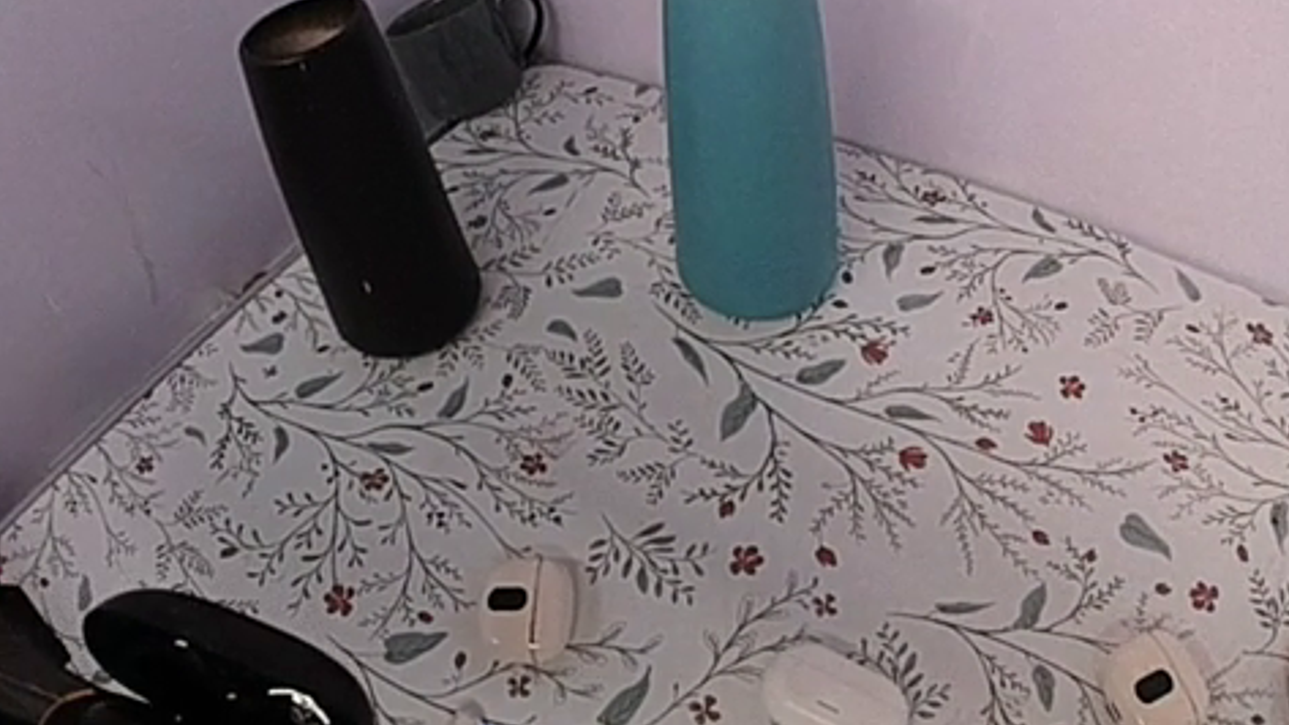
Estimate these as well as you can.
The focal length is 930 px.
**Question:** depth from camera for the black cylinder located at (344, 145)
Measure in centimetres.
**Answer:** Roughly 46.6 centimetres from the viewpoint.

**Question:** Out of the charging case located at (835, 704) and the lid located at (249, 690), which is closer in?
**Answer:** Should be the lid.

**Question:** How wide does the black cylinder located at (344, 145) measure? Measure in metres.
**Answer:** Looks like 0.083 metres.

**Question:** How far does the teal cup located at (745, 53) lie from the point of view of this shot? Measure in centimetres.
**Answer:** Its depth is about 40.9 centimetres.

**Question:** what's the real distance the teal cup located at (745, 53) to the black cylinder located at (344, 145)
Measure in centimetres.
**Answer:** roughly 20.6 centimetres

